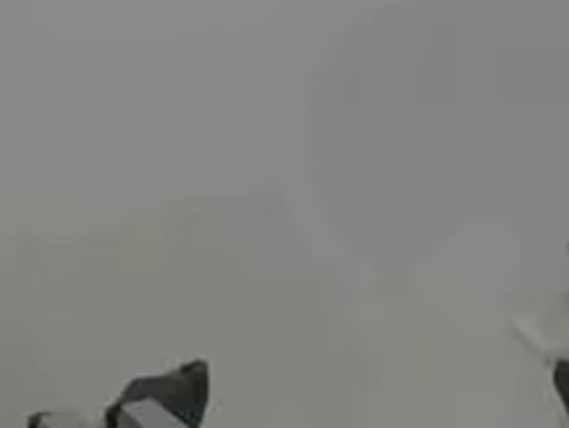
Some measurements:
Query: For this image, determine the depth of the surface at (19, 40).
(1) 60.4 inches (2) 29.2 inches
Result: (2)
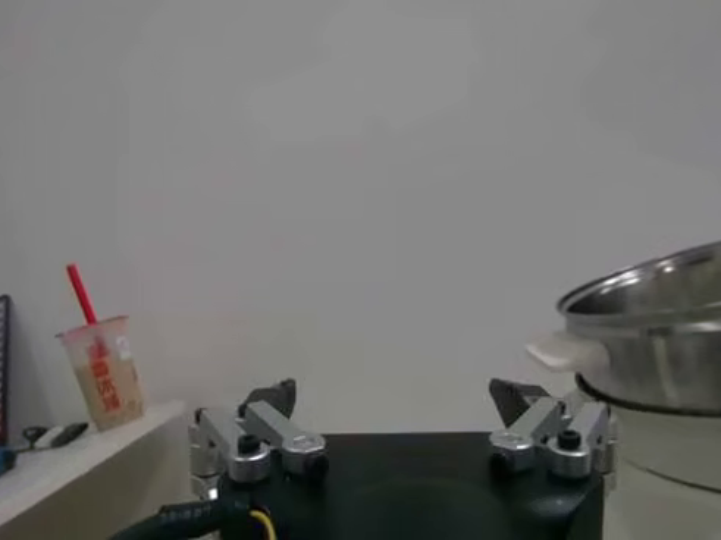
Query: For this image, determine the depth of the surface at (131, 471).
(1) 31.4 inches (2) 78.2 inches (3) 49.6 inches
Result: (1)
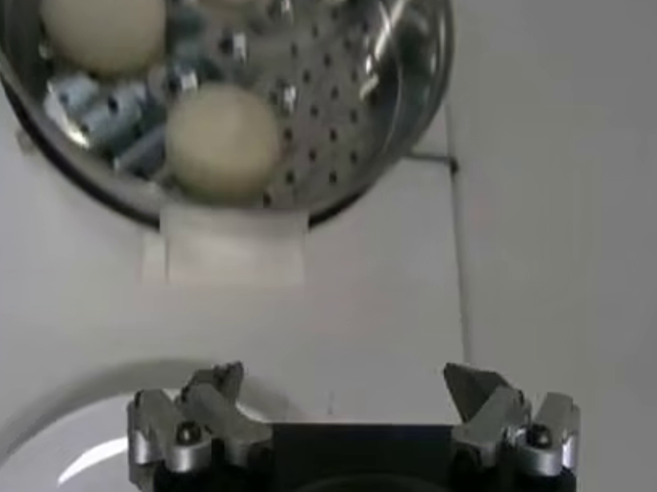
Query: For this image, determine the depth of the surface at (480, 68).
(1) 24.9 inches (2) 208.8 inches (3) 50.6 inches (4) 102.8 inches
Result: (1)
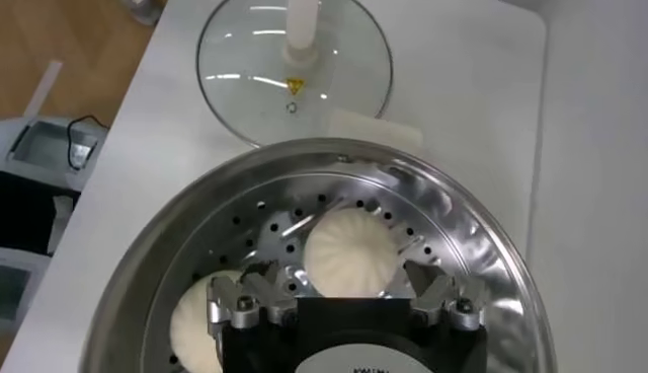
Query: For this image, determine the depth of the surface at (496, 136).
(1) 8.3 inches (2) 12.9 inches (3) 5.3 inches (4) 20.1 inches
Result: (4)
